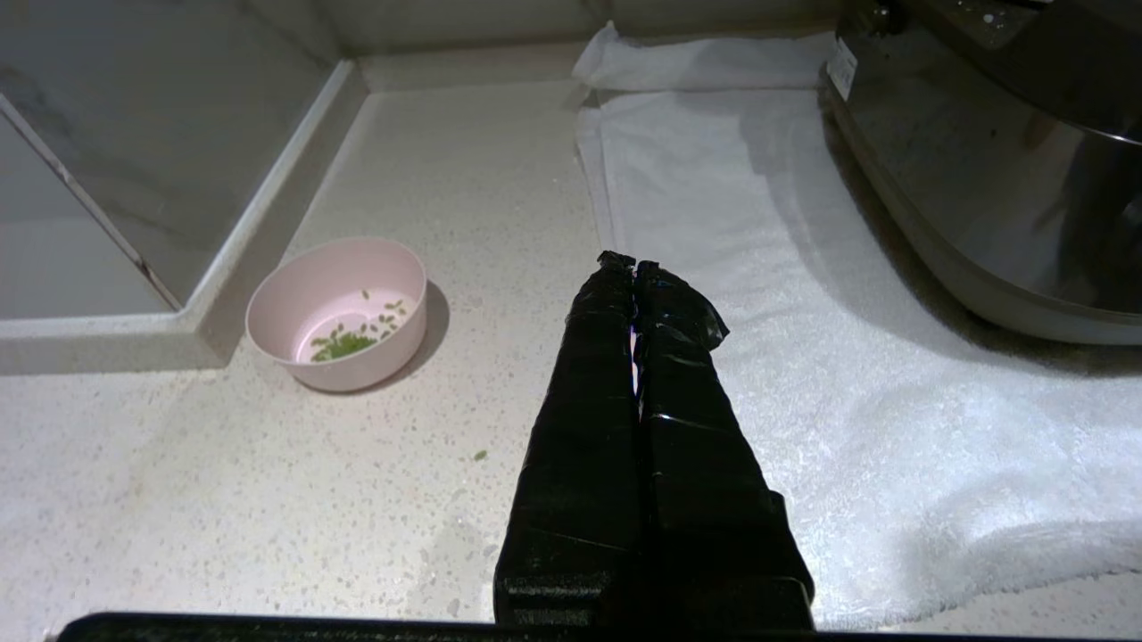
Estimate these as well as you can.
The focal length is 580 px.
**What's the actual width across the bowl at (337,312) (cm)?**
11.6

**Depth to the cooker at (981,178), please. (Unit: cm)**
30.0

